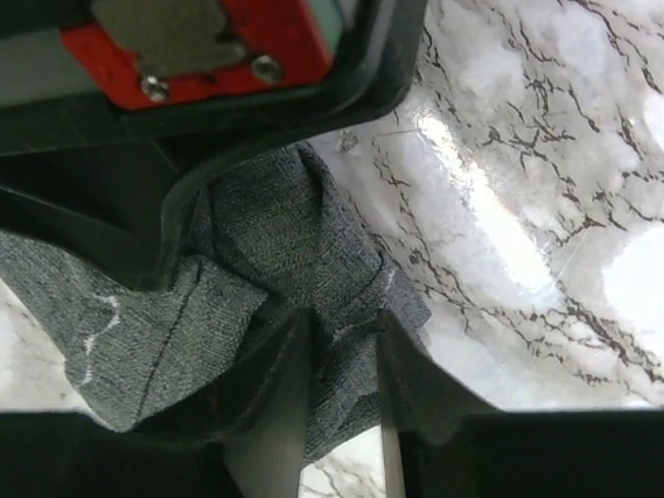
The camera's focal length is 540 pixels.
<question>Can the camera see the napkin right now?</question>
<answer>yep</answer>
